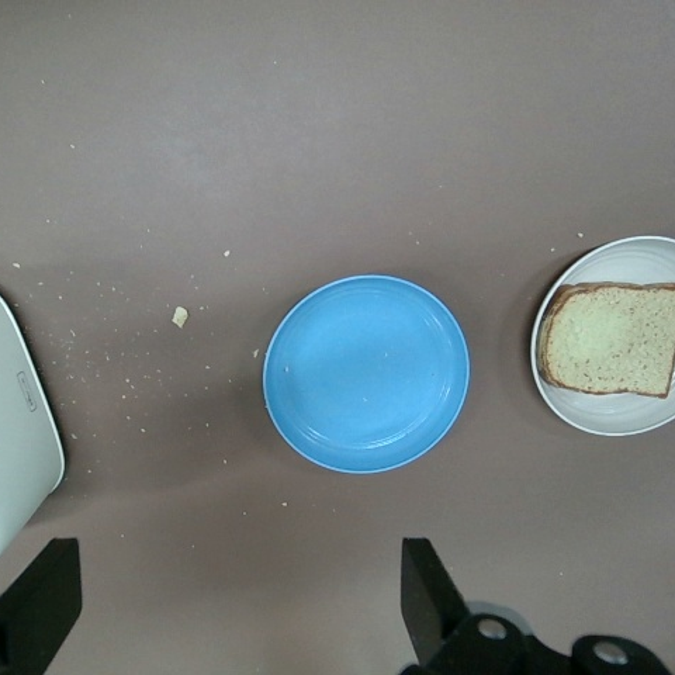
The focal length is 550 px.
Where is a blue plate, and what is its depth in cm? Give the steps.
Location: (367, 359)
Endpoints: (263, 374), (468, 374)
Size in the image = 468 − 263 = 205 px
True size ≈ 19.8 cm
Distance = focal length × true size / size in the image = 550 × 19.8 / 205 = 53.1 cm
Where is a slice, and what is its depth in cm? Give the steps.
Location: (608, 336)
Endpoints: (610, 393), (617, 283)
Size in the image = √((617 − 610)² + (393 − 283)²) = 110 px
True size ≈ 10.8 cm
Distance = focal length × true size / size in the image = 550 × 10.8 / 110 = 54.0 cm
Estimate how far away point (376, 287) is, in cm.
50.8
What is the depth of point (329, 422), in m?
0.545
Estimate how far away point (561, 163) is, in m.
0.497
